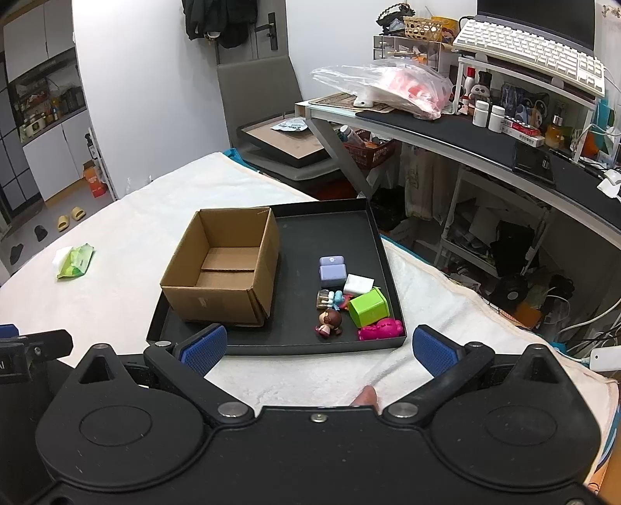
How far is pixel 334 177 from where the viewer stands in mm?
901

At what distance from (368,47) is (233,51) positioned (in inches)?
37.74

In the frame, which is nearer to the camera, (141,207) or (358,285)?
(358,285)

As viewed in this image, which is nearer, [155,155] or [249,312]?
[249,312]

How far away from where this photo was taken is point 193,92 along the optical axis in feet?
4.855

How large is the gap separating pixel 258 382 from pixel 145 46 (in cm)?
179.7

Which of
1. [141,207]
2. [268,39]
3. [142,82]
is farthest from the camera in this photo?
[142,82]

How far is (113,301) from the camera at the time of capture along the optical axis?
467mm

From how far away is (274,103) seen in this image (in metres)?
1.076

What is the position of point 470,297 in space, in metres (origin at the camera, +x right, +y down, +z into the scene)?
(0.249, 0.068, 0.426)

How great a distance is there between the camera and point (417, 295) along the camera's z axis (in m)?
0.449

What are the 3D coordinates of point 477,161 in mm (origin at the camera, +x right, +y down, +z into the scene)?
(245, -146, 384)

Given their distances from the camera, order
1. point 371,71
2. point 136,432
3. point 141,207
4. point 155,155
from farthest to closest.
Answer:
point 155,155 → point 141,207 → point 371,71 → point 136,432

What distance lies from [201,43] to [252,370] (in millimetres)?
1846

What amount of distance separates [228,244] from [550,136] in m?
0.701

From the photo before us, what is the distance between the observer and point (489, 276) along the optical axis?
2.594 feet

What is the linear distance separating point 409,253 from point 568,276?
1.951 feet

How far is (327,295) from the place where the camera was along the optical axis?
0.450 metres

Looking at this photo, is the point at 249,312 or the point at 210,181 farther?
the point at 210,181

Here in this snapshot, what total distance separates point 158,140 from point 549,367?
6.283 feet

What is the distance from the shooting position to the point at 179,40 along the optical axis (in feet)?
3.973

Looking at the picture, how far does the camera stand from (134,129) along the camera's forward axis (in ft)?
4.398

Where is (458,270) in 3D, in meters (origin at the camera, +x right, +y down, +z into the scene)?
(0.482, 0.050, 0.919)
